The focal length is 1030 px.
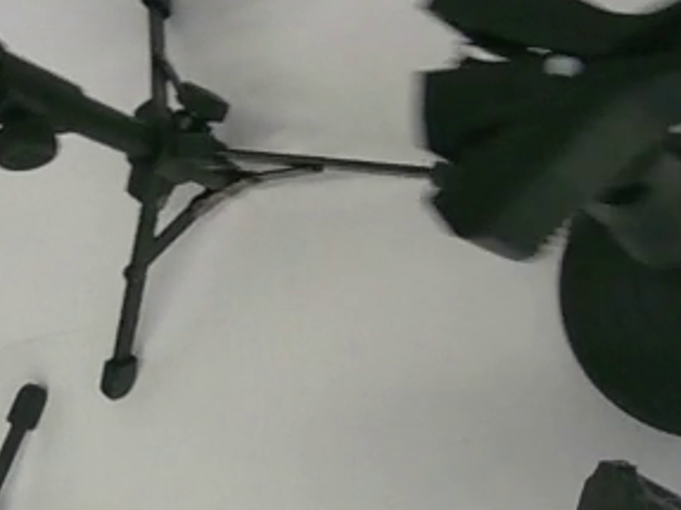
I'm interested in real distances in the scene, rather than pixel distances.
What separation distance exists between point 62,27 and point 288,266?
18.7 cm

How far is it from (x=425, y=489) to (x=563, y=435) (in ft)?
0.193

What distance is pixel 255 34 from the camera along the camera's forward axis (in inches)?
18.64

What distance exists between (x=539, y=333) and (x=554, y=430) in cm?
3.7

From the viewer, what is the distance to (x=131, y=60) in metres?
0.503

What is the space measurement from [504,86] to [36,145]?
19.4cm

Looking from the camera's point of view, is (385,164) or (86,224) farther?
(86,224)

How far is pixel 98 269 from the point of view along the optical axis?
0.492 meters

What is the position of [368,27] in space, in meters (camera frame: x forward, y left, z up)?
(0.447, -0.011, 0.095)

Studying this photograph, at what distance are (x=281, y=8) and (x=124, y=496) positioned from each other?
234 mm

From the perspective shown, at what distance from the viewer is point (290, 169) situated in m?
0.451

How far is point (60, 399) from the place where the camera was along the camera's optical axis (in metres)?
0.489

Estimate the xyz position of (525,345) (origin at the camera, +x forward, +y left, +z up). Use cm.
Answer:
(39.4, -7.0, -3.5)

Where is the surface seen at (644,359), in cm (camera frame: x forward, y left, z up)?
(36.2, -10.6, -3.7)

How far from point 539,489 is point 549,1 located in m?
0.242

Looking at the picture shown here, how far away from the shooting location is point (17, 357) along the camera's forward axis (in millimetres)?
506

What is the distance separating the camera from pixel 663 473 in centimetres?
36.4

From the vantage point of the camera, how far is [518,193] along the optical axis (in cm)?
17.2

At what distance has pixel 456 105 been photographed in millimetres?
183
